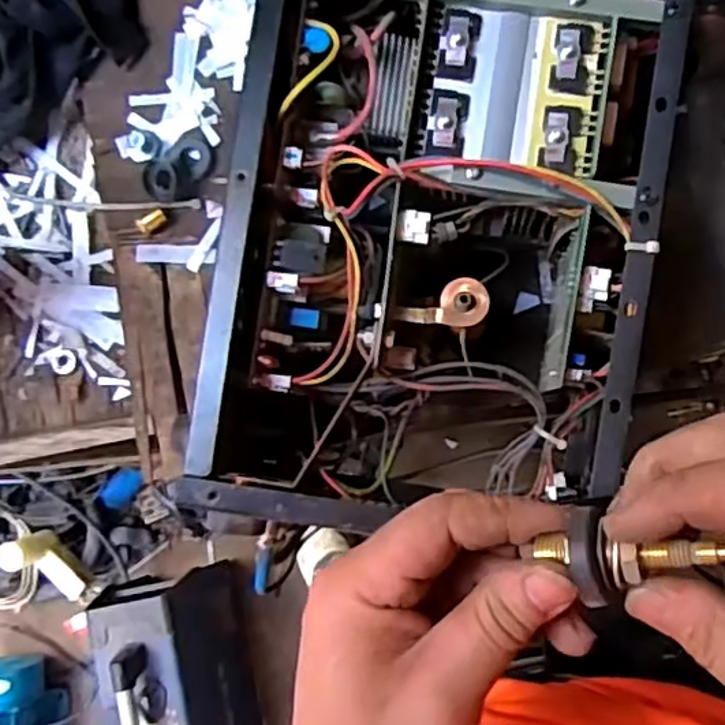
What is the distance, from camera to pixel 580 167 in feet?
1.290

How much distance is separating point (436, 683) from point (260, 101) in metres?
0.287

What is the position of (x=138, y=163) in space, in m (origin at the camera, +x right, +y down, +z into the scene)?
(-0.146, -0.131, 0.542)

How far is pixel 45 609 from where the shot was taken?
1327mm

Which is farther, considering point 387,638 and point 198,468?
point 198,468

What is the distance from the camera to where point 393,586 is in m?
0.231

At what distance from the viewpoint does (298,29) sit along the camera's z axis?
0.405 meters

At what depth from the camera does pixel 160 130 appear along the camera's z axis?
542 millimetres

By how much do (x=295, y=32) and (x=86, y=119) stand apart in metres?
0.214

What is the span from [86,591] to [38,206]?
34.45 inches

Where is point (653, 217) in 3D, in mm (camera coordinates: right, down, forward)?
(147, -72, 379)

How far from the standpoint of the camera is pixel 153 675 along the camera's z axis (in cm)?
109.2

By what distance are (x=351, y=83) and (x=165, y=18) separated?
7.37 inches

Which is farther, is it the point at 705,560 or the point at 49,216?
the point at 49,216

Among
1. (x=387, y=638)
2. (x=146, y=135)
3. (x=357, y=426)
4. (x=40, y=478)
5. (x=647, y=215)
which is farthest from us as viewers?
(x=40, y=478)

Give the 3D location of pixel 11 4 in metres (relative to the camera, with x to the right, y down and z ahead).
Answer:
(-0.214, -0.220, 0.519)

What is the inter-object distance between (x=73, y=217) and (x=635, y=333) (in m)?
0.387

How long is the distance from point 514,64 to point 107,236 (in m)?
0.299

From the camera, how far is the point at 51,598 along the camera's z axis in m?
1.312

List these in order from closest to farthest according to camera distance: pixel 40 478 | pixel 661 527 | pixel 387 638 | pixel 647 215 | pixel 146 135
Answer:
pixel 661 527 → pixel 387 638 → pixel 647 215 → pixel 146 135 → pixel 40 478

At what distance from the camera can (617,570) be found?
0.221 m

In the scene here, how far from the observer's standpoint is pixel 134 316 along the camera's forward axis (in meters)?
0.536
